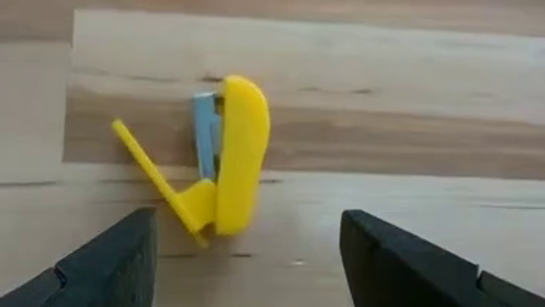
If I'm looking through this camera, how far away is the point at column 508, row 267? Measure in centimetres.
14.9
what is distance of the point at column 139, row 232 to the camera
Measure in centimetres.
8.4
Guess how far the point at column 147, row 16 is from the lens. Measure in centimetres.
13.2
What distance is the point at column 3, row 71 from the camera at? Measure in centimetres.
12.2
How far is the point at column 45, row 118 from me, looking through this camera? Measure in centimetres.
12.3
